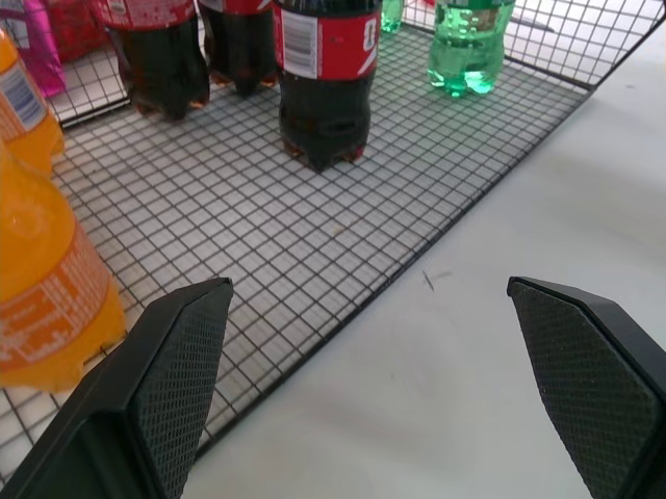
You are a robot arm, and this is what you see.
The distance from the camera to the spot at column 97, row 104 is 320 millimetres.
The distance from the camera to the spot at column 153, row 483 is 63 millimetres.
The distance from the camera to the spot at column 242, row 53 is 311 millimetres.
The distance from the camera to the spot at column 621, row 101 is 356 millimetres.
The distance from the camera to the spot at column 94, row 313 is 165 millimetres.
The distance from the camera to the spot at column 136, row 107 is 296 millimetres.
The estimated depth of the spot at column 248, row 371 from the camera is 184 millimetres.
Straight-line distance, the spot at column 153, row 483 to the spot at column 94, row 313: 123 millimetres.
